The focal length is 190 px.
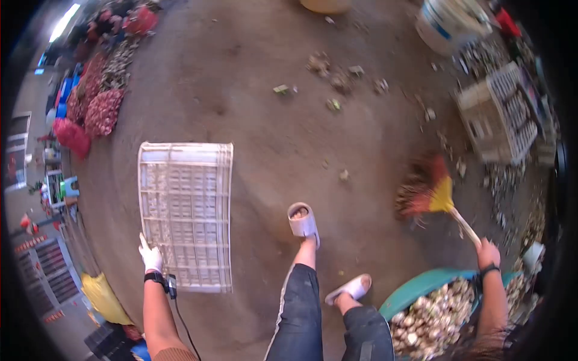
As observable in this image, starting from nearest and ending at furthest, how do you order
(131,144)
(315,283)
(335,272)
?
(315,283) < (335,272) < (131,144)

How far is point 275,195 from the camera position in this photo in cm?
79.0

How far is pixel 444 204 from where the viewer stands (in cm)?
50.4

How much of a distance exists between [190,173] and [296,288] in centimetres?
44.7

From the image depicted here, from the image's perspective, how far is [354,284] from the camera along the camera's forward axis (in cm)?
76.3

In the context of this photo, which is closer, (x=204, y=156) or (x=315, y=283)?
(x=204, y=156)

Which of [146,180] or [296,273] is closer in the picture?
[146,180]

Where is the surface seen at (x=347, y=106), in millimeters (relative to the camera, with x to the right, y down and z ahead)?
(252, -315, 691)

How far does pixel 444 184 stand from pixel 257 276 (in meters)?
0.987

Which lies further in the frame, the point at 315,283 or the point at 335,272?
the point at 335,272

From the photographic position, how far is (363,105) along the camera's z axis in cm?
67.7

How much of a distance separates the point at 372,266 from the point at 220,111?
1050mm

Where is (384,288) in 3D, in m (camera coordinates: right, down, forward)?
(0.528, 0.568, 0.771)

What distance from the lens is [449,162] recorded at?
1.991ft

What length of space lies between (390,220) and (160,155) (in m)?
0.897

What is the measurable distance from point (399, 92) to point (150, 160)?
961mm

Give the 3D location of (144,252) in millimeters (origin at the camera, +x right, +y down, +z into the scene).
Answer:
(-412, 205, 394)

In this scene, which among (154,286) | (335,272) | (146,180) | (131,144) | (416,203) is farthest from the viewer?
(131,144)

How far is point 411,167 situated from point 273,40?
0.876 m

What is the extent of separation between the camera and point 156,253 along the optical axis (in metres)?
0.401

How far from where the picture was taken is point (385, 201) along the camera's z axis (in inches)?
28.07

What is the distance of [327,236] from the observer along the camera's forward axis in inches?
30.34

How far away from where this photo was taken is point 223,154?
19.20 inches
